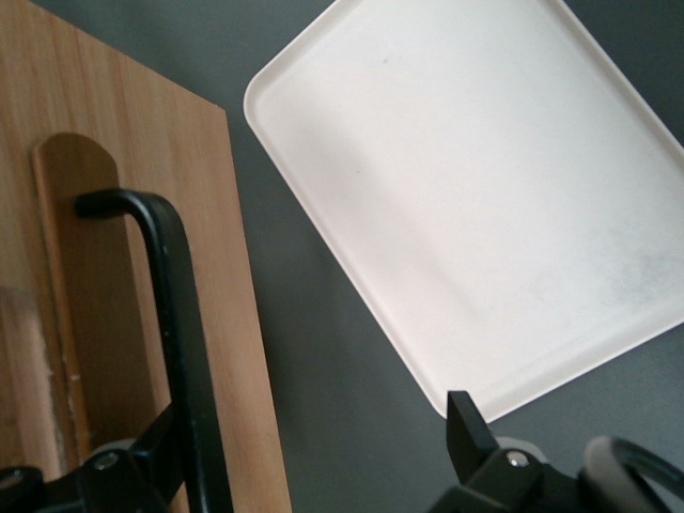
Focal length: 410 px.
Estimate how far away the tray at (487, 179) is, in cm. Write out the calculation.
Actual size ~ 27.3 cm
Edge pixels: (344, 268), (628, 83)
Size in the image = sqrt((628 - 344)**2 + (268 - 83)**2) = 339 px
Depth = focal length * actual size / size in the image = 410 * 27.3 / 339 = 33.0 cm
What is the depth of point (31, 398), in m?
0.12
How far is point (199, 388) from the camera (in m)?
0.12
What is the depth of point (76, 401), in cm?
12.5
